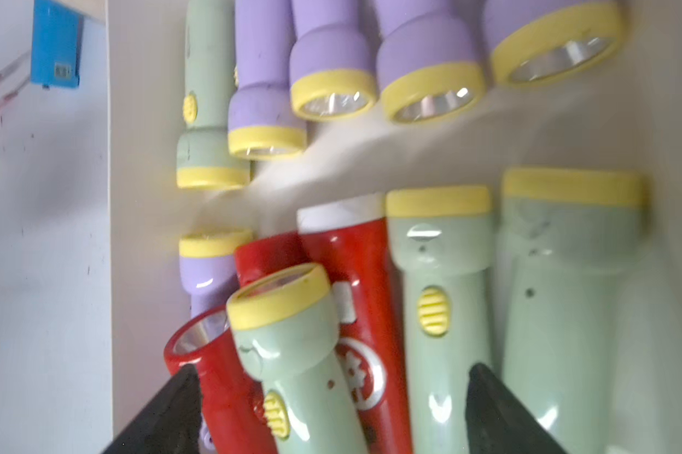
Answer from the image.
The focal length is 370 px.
> How far do I shift left or right to line up with the red flashlight @ 200,344 (centimetres)? No need to be exact.
Close to 7cm to the left.
> How far forward of the tool tip is the red flashlight @ 200,344, along the tool axis (centimetres)? No need to be exact.
Roughly 7cm ahead of the tips.
